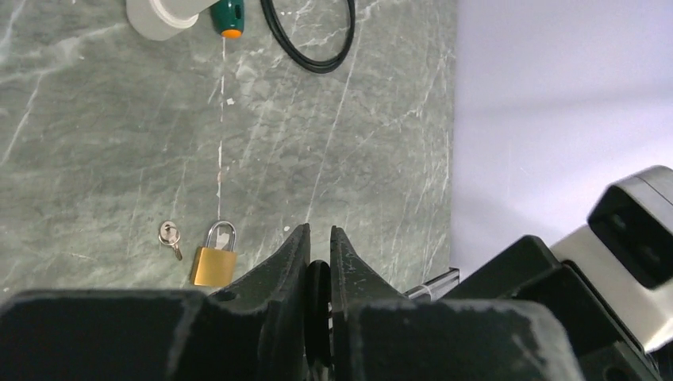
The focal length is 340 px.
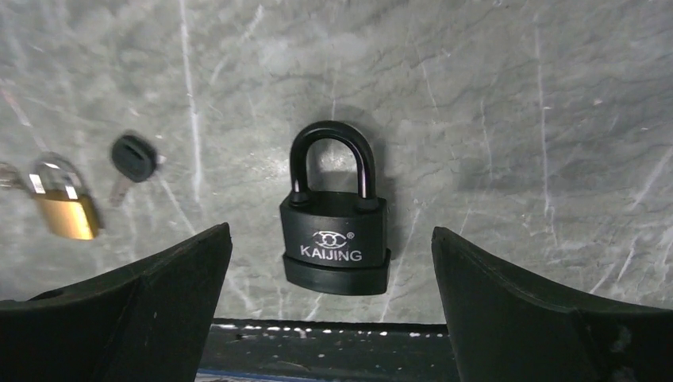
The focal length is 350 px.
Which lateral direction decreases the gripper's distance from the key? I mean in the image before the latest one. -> Left.
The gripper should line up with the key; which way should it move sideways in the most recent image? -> Left.
